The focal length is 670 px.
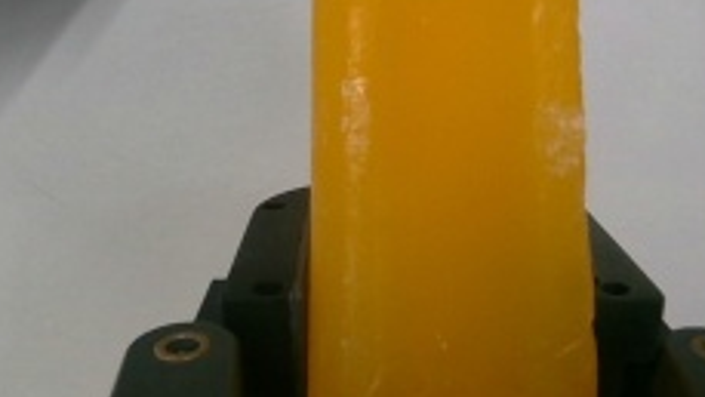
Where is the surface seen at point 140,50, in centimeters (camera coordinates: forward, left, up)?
(19.4, 6.0, 4.1)

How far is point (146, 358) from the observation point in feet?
0.238

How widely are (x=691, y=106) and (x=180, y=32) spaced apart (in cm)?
14.7

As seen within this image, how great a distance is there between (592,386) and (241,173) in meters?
0.128

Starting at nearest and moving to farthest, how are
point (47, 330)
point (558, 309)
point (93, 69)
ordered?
point (558, 309) < point (47, 330) < point (93, 69)

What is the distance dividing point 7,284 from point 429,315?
14.1 centimetres

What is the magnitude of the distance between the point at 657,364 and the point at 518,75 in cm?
3.8

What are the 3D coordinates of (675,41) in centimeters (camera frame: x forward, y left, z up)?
(19.7, -9.4, 4.5)

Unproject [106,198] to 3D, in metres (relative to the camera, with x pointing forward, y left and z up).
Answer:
(0.183, 0.066, 0.000)

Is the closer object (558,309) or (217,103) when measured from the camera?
(558,309)

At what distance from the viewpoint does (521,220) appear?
0.078 meters

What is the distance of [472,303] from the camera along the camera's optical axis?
2.98 inches

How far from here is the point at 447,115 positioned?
0.264ft

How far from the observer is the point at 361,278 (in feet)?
0.251

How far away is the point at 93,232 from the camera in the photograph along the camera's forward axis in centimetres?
18.0

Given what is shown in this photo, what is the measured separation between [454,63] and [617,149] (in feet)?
0.400

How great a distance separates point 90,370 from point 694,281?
16.1 centimetres

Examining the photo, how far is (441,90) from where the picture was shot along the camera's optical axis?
81mm

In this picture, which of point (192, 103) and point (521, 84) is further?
point (192, 103)

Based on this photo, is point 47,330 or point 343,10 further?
point 47,330

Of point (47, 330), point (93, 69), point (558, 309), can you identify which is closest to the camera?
point (558, 309)

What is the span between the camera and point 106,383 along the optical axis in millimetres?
168

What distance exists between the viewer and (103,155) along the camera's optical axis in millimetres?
186
